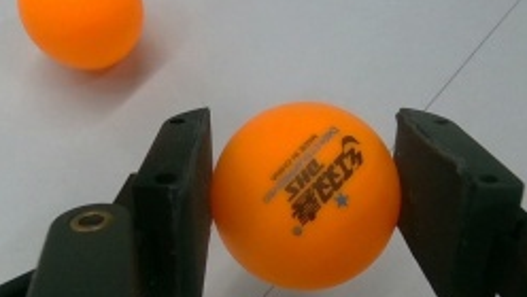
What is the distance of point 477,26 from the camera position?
193mm

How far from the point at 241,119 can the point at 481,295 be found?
0.340 ft

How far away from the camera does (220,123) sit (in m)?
0.167

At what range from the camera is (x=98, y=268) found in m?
0.065

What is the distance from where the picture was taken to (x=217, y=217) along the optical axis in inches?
4.27

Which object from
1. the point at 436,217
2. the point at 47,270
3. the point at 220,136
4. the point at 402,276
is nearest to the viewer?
the point at 47,270

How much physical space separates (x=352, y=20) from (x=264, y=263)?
0.124 m

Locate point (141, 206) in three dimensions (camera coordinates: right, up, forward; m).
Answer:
(-0.022, -0.011, 0.083)

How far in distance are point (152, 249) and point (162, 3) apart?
134 mm

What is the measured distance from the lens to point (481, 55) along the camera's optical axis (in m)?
0.187

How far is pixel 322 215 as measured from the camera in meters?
0.098

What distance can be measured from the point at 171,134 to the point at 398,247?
0.088 meters

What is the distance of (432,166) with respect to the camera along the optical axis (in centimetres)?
9.4

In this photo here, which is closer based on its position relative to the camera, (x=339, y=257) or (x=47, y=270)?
(x=47, y=270)

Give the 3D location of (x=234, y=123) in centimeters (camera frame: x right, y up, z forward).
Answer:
(-1.0, 0.8, 16.7)

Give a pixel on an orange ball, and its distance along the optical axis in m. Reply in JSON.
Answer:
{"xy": [306, 192], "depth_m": 0.099}

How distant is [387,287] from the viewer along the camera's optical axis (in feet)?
0.468

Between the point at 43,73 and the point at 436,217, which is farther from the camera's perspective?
the point at 43,73
